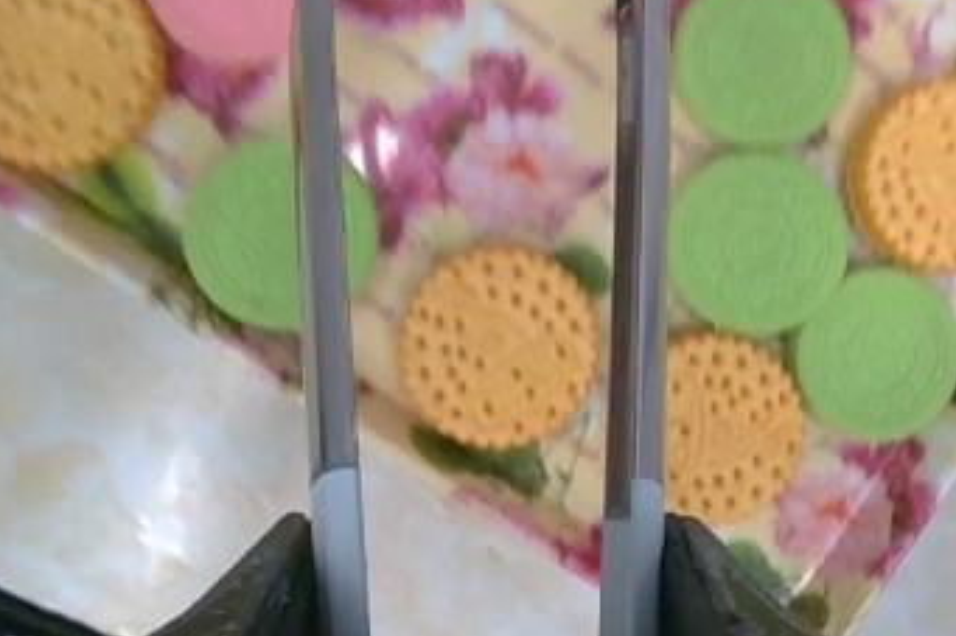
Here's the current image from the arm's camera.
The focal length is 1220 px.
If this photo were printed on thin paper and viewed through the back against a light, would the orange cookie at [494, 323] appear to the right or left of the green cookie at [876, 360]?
right
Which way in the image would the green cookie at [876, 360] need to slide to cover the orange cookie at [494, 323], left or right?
left
